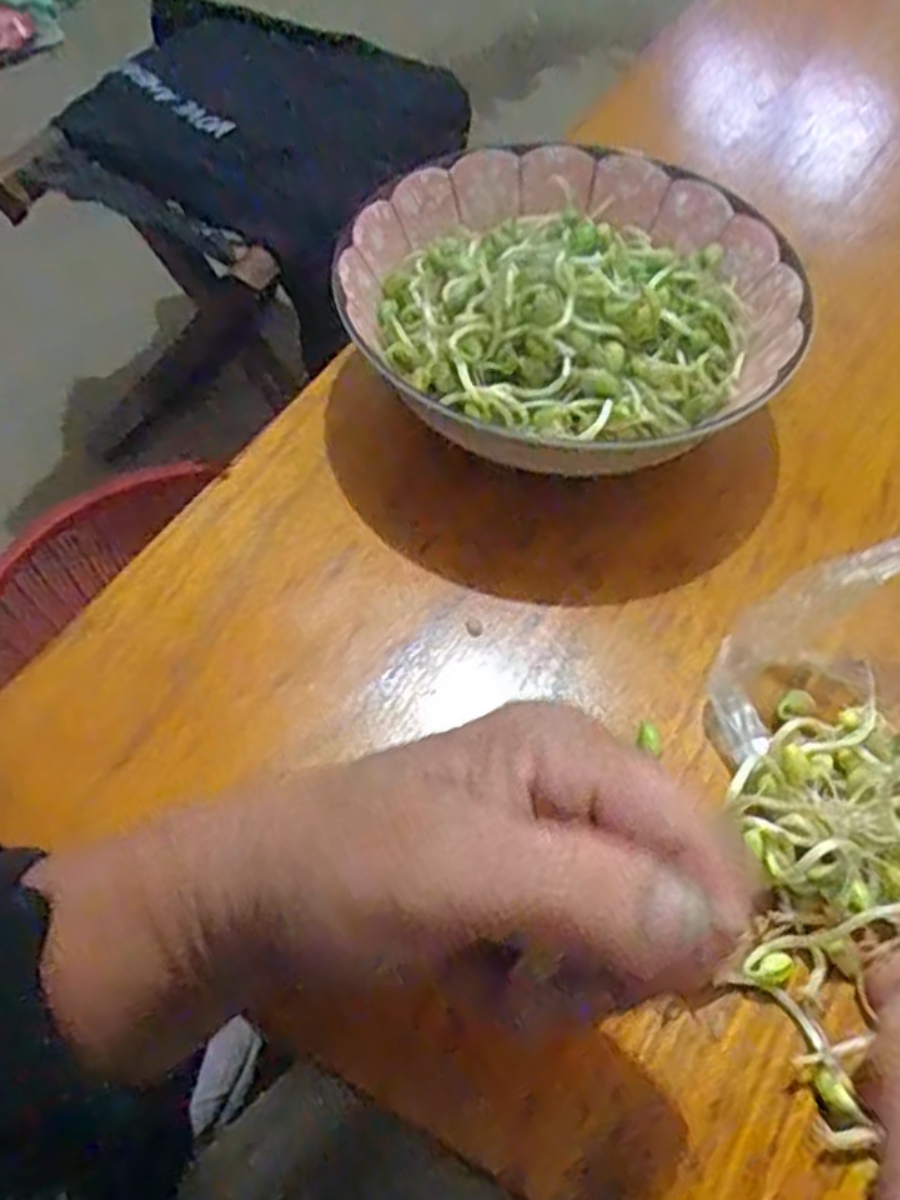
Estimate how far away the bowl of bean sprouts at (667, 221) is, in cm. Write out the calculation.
Edge pixels: (337, 309), (815, 309)
True span ~ 18.7 cm
Apparent span = 815 - 337 = 478 px
Focal length ~ 960 px
Distance = focal length * true span / apparent span = 960 * 18.7 / 478 = 37.6 cm
